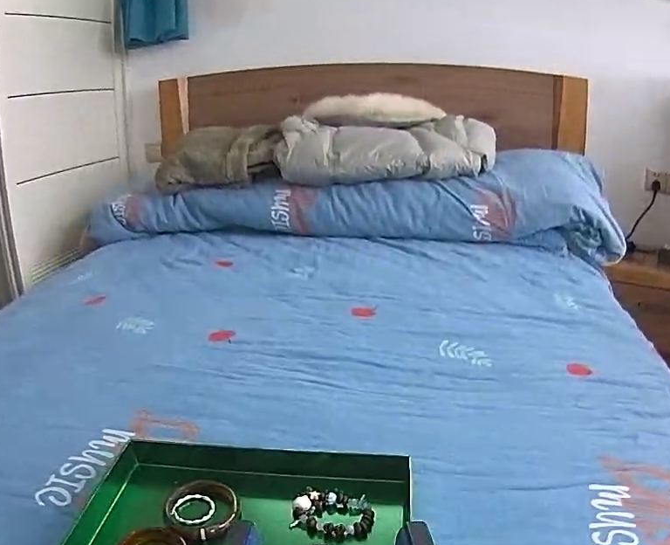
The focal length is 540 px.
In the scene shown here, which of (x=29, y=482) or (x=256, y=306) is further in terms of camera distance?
(x=256, y=306)

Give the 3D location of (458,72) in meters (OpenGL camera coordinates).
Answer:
(0.423, 0.720, -1.774)

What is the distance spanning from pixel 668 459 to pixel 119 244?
1.513 m

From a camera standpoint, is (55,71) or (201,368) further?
(55,71)

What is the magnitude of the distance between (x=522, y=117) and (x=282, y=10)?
0.955 metres

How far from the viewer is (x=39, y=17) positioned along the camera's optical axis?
1558 mm

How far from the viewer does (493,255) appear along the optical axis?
134.9 centimetres

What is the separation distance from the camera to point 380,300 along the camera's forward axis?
1035 mm

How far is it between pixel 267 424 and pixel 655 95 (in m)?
1.854

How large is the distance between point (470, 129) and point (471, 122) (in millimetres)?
34

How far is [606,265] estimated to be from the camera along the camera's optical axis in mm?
1415

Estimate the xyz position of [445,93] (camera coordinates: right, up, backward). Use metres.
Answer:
(0.379, 0.644, -1.801)

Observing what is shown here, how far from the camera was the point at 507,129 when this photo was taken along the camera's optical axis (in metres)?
1.782

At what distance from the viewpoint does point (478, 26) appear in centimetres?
176.0

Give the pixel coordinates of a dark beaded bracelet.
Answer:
(333, 512)

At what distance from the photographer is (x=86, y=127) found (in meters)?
1.911

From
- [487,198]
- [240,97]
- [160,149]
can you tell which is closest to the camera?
[487,198]

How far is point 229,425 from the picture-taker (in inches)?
24.23
